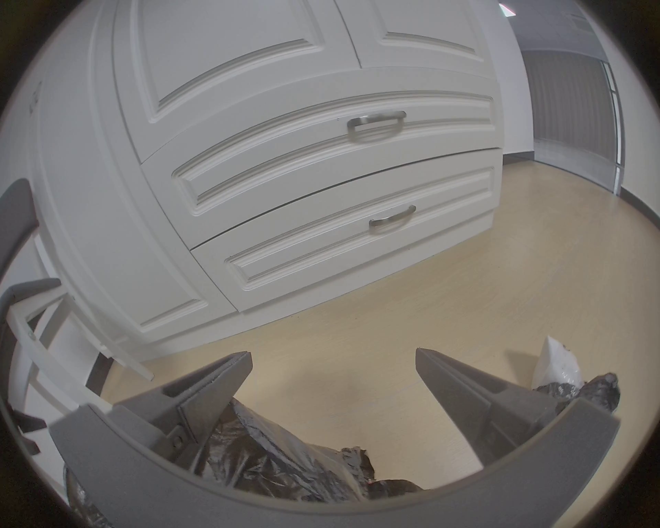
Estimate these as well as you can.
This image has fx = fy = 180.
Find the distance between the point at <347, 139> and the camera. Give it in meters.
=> 0.256
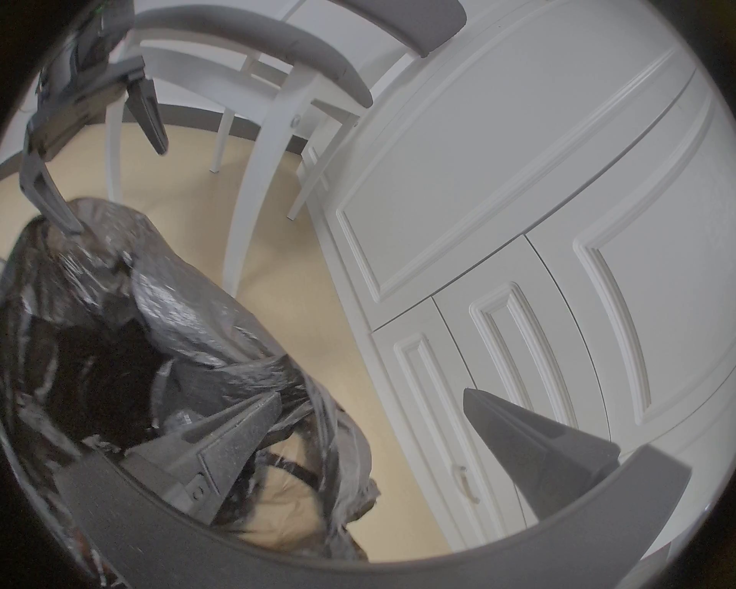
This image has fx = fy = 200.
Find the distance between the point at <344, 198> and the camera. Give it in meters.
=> 0.520
